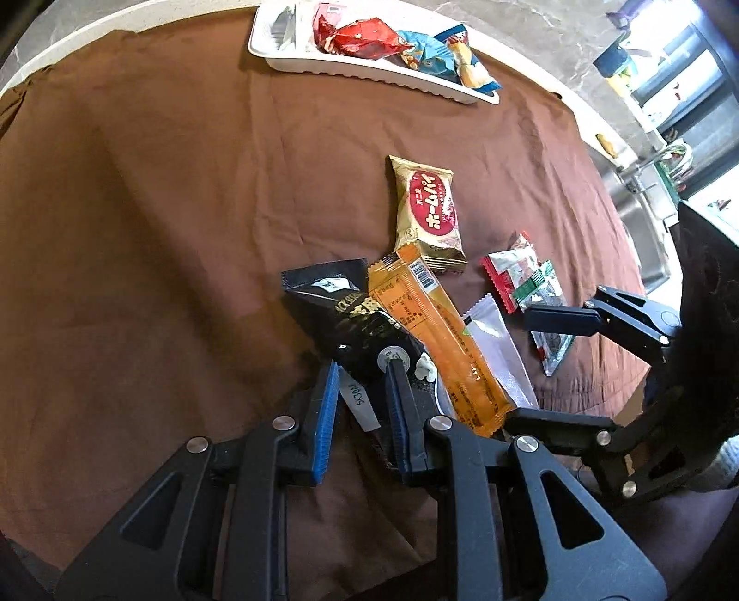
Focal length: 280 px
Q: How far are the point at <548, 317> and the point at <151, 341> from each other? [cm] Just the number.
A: 22.6
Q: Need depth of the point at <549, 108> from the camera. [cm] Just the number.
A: 38.0
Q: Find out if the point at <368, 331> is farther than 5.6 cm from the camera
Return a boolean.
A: True
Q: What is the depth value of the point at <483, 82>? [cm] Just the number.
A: 24.2
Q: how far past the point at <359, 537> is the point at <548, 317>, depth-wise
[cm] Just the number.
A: 3.6
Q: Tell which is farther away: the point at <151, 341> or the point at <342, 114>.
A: point at <342, 114>
